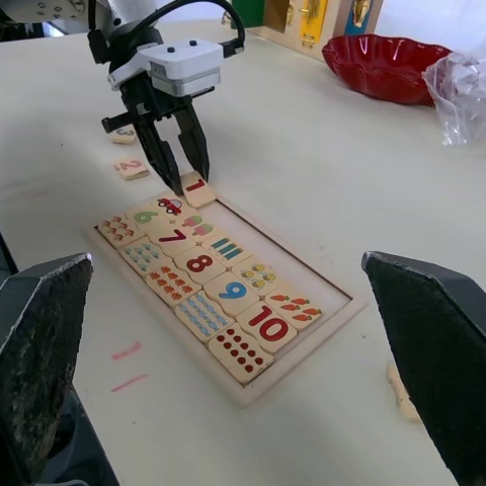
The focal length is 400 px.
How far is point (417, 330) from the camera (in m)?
0.079
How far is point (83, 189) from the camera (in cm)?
38.5
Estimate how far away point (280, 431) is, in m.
0.220
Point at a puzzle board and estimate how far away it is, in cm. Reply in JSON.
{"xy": [249, 319], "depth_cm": 27.3}
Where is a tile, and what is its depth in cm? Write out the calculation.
Pixel: (238, 351)
Opposite edges: (220, 333), (259, 372)
Apparent span = √((259 - 220)² + (372 - 333)²) = 55 px
Physical span ≈ 3.5 cm
Distance = focal length × physical span / apparent span = 400 × 3.5 / 55 = 25.5 cm
